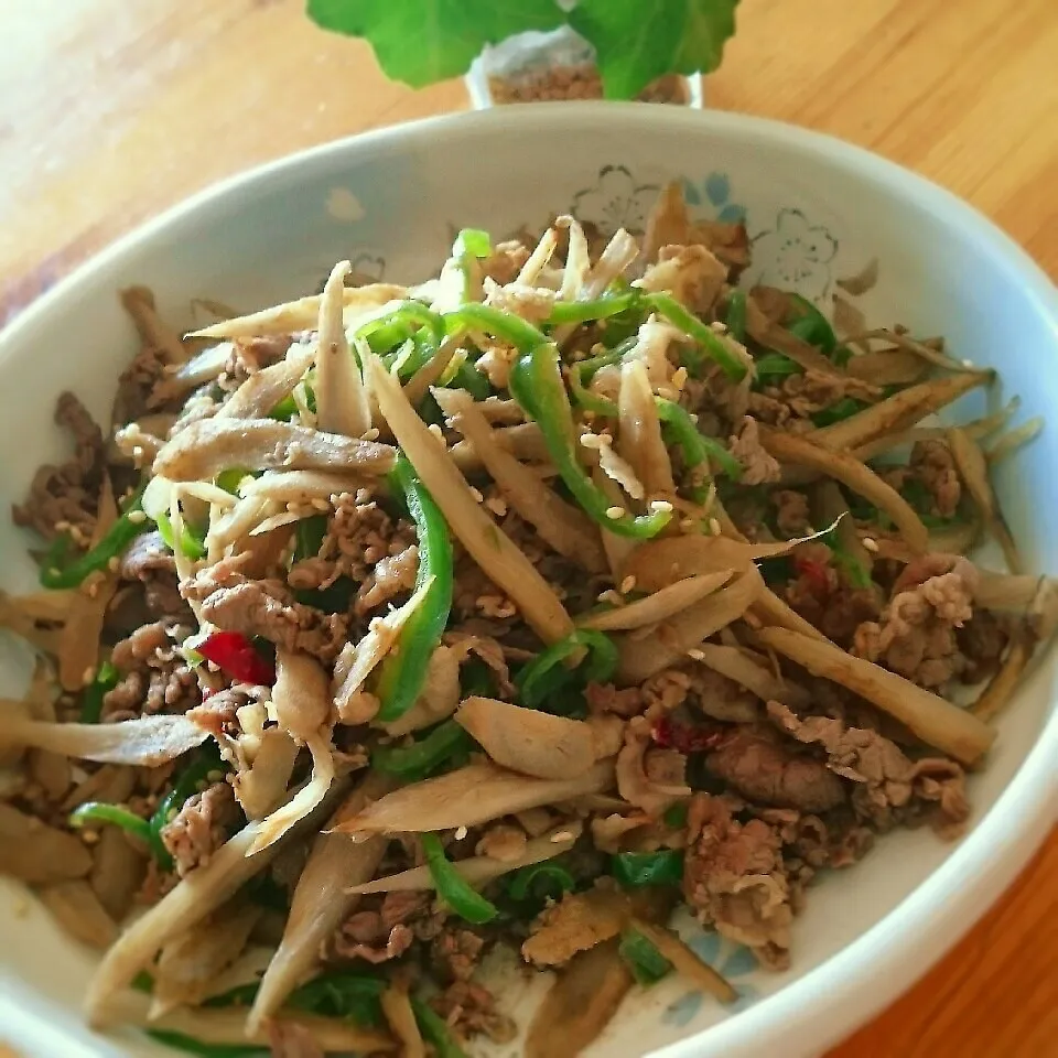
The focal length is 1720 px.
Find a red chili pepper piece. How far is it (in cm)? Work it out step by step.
Pixel: (238, 658)
Edges: (206, 639), (274, 679)
Size in the image = sqrt((274 - 206)^2 + (679 - 639)^2) = 79 px
Actual size: about 1.5 cm
Distance = focal length * actual size / size in the image = 1720 * 1.5 / 79 = 32.7 cm
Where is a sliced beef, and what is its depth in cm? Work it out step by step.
Pixel: (883, 773)
Edges: (768, 709), (964, 819)
Size in the image = sqrt((964 - 768)^2 + (819 - 709)^2) = 225 px
Actual size: about 4.1 cm
Distance = focal length * actual size / size in the image = 1720 * 4.1 / 225 = 31.3 cm
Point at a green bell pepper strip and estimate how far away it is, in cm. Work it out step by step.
Pixel: (431, 607)
Edges: (402, 715), (407, 457)
Size in the image = sqrt((407 - 402)^2 + (715 - 457)^2) = 258 px
Actual size: about 4.6 cm
Distance = focal length * actual size / size in the image = 1720 * 4.6 / 258 = 30.7 cm
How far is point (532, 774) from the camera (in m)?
0.32
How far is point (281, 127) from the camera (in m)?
0.47
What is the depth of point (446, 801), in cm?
31.2
